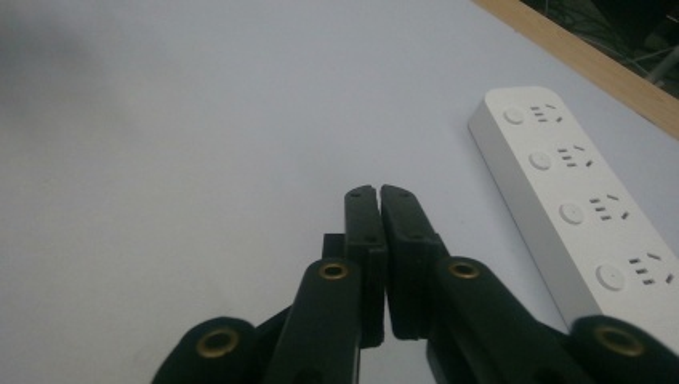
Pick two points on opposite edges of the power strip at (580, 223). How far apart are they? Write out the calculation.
Physical span: about 7.4 cm
Edge pixels: (529, 249), (631, 198)
Span in pixels = sqrt((631 - 529)^2 + (249 - 198)^2) = 114 px
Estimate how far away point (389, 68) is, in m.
0.32
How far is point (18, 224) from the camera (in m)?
0.21
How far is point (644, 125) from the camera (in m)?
0.31
